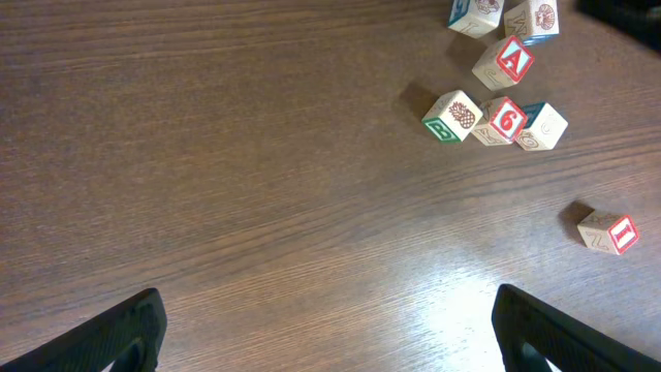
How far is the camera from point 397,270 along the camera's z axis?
297mm

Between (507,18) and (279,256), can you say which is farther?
(507,18)

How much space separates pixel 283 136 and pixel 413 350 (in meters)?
0.224

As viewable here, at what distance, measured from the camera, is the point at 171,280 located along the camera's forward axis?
25.3 centimetres

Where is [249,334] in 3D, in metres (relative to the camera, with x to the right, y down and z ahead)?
(-0.066, 0.119, 0.269)

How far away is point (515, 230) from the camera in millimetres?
324

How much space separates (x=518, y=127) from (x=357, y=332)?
8.79 inches

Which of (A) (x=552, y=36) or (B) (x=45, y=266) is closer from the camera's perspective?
(B) (x=45, y=266)

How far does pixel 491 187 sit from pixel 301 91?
0.645ft

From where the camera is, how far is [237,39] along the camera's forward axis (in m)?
0.256

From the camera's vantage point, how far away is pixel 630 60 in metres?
0.347

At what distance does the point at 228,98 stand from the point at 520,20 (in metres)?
0.261

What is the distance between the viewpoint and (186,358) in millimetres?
258

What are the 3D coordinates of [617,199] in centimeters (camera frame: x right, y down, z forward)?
(30.4, 1.4, 35.2)

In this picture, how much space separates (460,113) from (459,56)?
67 millimetres

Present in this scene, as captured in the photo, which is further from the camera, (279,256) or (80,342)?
(279,256)

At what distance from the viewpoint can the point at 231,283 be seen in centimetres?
26.4

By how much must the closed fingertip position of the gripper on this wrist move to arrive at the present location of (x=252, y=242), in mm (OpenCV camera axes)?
(-61, 10, 171)

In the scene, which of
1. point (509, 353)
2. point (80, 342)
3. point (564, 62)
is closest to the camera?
point (80, 342)

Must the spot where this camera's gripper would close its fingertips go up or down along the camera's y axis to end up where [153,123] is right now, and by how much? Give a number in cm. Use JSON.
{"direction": "up", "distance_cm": 8.0}

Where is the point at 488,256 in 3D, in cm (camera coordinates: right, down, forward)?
(14.9, 6.7, 31.8)

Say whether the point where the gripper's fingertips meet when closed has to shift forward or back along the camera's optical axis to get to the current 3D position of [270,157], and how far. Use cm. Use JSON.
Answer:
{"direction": "forward", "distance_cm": 17.1}

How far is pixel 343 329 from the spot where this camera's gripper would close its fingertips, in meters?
0.212

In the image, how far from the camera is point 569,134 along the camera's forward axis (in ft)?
1.095

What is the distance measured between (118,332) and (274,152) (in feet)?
0.658

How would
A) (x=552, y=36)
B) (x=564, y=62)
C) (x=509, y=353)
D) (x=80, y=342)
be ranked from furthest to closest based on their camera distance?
(x=564, y=62), (x=552, y=36), (x=509, y=353), (x=80, y=342)

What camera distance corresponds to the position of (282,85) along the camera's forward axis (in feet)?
0.872
